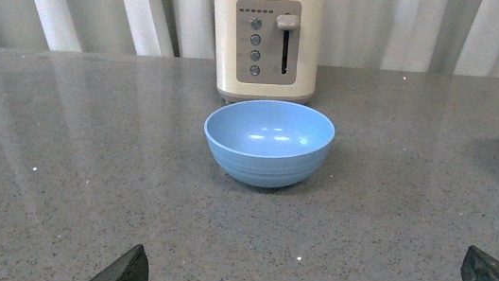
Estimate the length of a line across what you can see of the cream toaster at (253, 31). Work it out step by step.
Actual span ~ 14.1 cm
Opposite edges: (216, 31), (320, 33)
Span in pixels = sqrt((320 - 216)**2 + (33 - 31)**2) = 104 px
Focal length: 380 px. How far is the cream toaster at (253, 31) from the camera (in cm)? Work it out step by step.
Depth = focal length * actual span / span in pixels = 380 * 14.1 / 104 = 51.5 cm
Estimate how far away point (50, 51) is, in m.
0.80
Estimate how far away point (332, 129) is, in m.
0.38
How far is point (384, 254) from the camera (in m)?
0.31
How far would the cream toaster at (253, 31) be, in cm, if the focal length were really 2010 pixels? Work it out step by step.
Depth = focal length * actual span / span in pixels = 2010 * 14.1 / 104 = 272.5 cm
